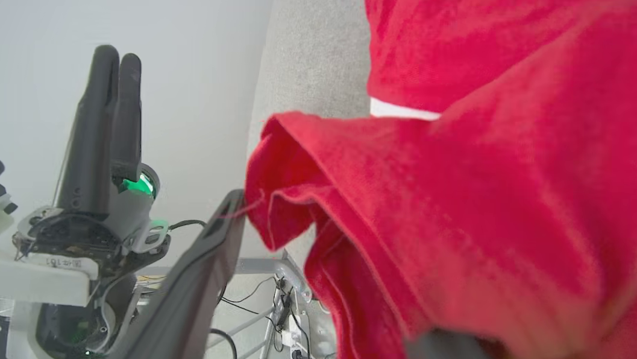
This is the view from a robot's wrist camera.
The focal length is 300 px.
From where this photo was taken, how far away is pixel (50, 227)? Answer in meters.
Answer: Pixel (50, 227) sits about 0.136 meters away.
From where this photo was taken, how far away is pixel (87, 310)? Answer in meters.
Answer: Pixel (87, 310) sits about 0.163 meters away.
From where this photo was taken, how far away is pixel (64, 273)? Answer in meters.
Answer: Pixel (64, 273) sits about 0.133 meters away.
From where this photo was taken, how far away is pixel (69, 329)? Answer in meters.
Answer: Pixel (69, 329) sits about 0.162 meters away.
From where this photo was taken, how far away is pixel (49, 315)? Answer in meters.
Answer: Pixel (49, 315) sits about 0.155 meters away.
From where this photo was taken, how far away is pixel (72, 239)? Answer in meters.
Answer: Pixel (72, 239) sits about 0.142 meters away.
